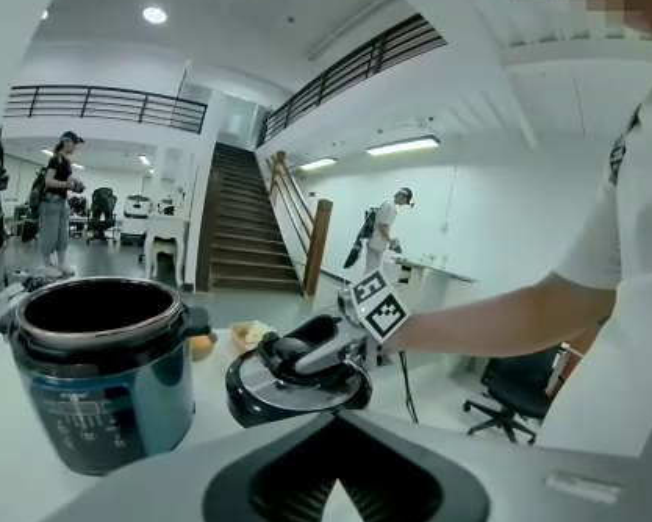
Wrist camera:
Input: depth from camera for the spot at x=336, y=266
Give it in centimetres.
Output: about 451.2 centimetres
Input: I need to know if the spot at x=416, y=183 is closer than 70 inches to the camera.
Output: no
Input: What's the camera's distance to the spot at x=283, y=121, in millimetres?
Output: about 4915 millimetres
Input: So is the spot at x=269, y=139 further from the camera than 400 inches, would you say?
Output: no
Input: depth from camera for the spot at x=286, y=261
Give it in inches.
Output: about 139.9 inches
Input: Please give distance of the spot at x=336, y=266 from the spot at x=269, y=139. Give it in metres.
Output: about 3.118 metres
